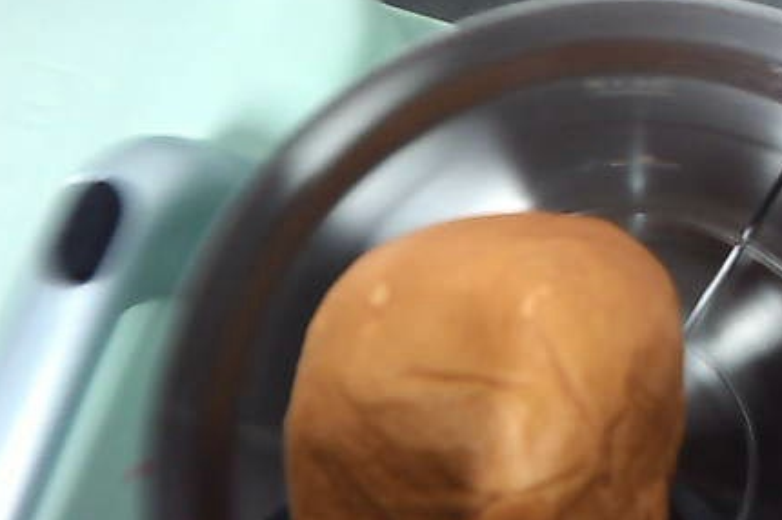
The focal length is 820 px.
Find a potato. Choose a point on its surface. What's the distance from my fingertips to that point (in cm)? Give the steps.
Where the fingertips would meet: at (494, 502), depth ≈ 12.3 cm
Potato: at (490, 491), depth ≈ 8.0 cm
Forward = object depth - fingertip depth = 8.0 - 12.3 = -4.3 cm
Right of the fingertips ≈ -0.1 cm
Down from the fingertips ≈ -1.2 cm
Distance = √(forward² + right² + down²) = √((-4.3)² + (-0.1)² + (-1.2)²) = 4.5 cm
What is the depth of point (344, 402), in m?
0.086
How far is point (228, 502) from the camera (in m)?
0.139
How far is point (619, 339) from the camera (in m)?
0.088
